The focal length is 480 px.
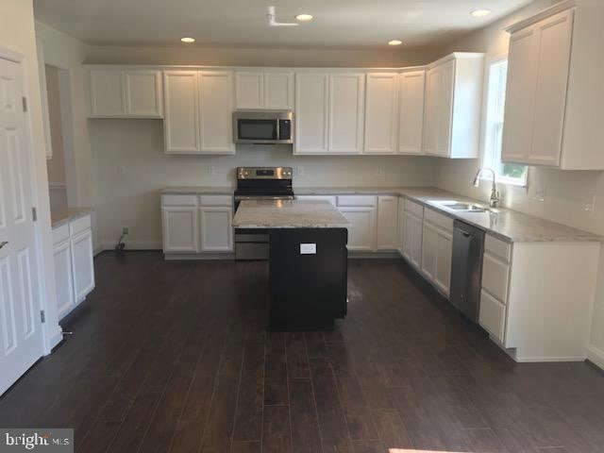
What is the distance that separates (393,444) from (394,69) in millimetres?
4781

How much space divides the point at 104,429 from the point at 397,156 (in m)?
5.14

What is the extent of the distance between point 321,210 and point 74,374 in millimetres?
2297

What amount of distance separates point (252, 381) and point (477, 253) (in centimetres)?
198

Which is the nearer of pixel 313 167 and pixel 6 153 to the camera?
pixel 6 153

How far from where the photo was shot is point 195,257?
6188 millimetres

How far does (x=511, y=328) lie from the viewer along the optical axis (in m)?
3.34

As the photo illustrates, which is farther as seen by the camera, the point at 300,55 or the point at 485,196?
the point at 300,55

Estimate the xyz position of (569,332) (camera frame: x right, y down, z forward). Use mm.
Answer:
(1871, 742, 3348)

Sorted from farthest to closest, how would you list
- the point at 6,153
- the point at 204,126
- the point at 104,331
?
the point at 204,126 > the point at 104,331 > the point at 6,153

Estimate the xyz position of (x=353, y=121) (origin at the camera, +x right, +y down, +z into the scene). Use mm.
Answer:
(661, -1352, 6148)

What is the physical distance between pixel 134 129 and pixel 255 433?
4960 mm

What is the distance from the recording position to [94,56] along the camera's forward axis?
614 centimetres

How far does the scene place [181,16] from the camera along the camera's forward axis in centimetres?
459

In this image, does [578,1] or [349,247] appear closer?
[578,1]

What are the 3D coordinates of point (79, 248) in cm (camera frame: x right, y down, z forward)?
(-198, 20, 426)

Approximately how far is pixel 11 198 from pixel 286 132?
143 inches

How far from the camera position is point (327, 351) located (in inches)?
138

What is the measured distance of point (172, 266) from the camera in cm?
586

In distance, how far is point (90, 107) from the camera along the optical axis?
601 centimetres

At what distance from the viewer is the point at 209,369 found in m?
3.22

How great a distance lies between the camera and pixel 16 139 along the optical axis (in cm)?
304

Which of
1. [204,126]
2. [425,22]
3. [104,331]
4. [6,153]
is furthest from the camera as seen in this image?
[204,126]
